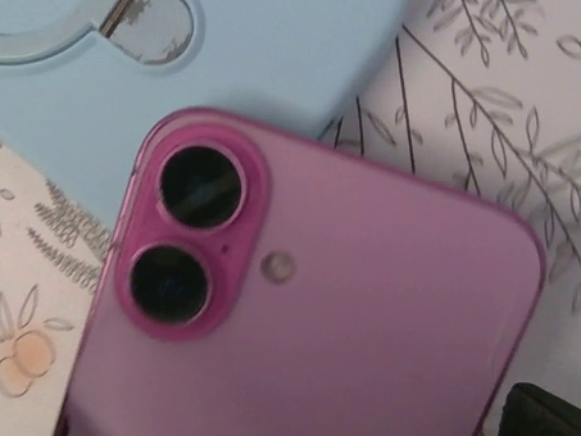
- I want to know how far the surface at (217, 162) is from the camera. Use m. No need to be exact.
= 0.09
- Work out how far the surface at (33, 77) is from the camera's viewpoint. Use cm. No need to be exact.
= 11
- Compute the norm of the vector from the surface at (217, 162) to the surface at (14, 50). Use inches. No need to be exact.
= 2
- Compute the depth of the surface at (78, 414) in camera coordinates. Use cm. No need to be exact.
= 10
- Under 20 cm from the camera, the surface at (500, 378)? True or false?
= true
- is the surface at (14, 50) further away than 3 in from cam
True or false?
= true
